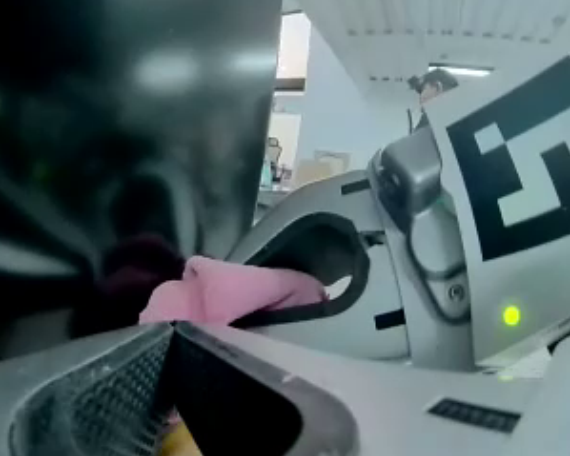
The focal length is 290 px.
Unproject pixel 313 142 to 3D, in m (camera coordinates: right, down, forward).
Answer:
(0.612, -1.658, 5.771)

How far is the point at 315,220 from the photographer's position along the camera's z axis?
166mm

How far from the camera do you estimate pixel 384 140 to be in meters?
5.317

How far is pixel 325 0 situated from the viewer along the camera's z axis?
2692 mm

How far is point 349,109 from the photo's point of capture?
214.11 inches

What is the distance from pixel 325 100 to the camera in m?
5.558

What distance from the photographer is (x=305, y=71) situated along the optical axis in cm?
560.7

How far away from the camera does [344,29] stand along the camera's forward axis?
3394mm

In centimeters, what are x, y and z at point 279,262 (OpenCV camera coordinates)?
(-0.3, 2.1, 18.1)

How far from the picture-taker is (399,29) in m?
3.311

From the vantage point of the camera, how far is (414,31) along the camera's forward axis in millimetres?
3303
